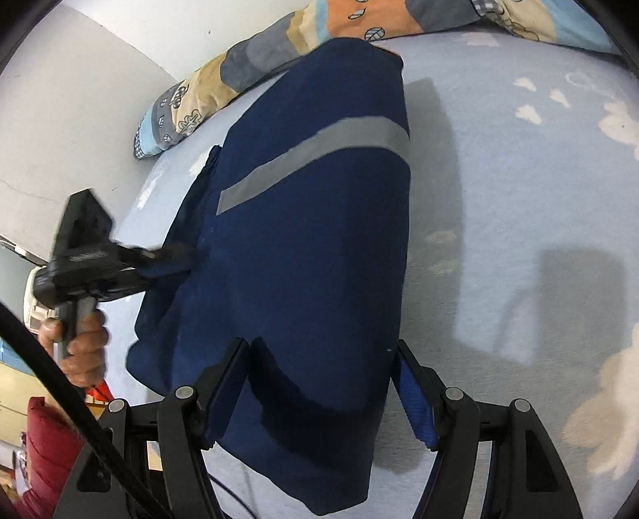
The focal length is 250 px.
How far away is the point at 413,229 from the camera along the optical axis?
6.50 inches

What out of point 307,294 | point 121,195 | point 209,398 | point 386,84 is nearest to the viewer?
point 209,398

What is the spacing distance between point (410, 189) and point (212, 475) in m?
0.314

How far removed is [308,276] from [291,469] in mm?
97

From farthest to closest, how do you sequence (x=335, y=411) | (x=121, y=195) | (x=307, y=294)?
(x=121, y=195)
(x=307, y=294)
(x=335, y=411)

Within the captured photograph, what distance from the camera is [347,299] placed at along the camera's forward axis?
10.4 cm

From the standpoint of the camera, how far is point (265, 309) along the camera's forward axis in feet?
0.413

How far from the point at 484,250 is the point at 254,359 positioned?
149 mm

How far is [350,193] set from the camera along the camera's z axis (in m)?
0.116

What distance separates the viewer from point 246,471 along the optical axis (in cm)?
14.7

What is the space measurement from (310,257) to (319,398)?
0.063 metres

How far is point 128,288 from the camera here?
0.211 metres

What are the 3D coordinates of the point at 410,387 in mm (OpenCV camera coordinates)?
(35, 48, 82)

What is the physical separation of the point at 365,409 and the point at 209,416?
0.210 feet

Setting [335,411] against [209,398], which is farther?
[335,411]

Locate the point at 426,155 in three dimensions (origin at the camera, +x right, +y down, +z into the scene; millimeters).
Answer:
(89, -88, 184)

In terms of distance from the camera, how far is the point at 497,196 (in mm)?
140

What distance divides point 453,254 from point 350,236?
7.8cm

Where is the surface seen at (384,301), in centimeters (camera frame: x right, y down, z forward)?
(2.8, 1.8, 10.6)

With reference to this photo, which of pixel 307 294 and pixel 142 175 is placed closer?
pixel 307 294

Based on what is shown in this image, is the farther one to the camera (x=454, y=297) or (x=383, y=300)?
(x=454, y=297)

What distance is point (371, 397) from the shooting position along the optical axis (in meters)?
0.094

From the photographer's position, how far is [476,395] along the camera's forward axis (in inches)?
4.04
